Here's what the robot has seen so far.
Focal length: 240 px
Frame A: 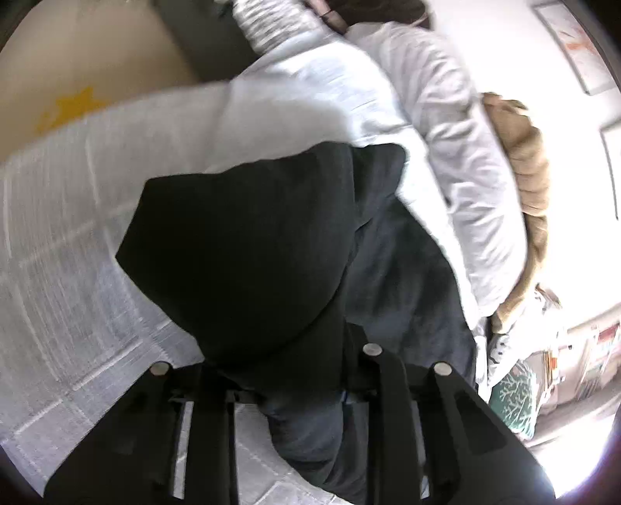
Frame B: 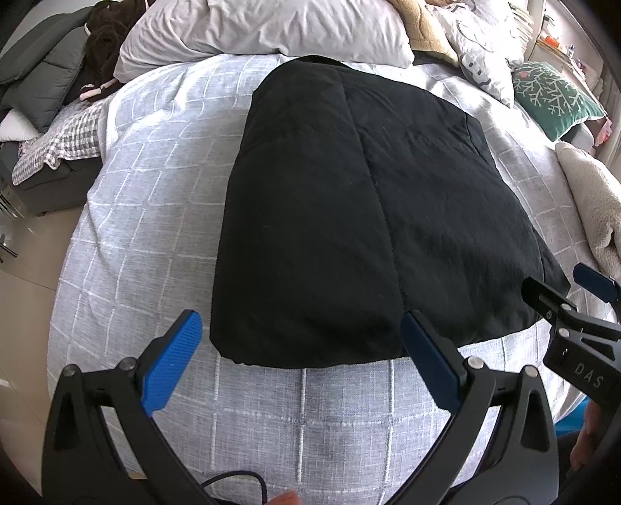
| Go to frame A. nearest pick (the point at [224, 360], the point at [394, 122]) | The point at [224, 360]. |
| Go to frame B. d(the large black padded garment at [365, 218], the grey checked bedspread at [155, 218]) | 23.1 centimeters. |
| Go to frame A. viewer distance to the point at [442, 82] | 36.8 centimeters. |
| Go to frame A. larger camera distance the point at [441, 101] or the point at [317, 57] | The point at [441, 101]. |
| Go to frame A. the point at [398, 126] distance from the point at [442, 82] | 21.1 centimeters. |
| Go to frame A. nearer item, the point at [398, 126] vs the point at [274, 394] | The point at [274, 394]. |
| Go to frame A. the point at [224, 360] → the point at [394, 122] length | 42.9 centimeters. |
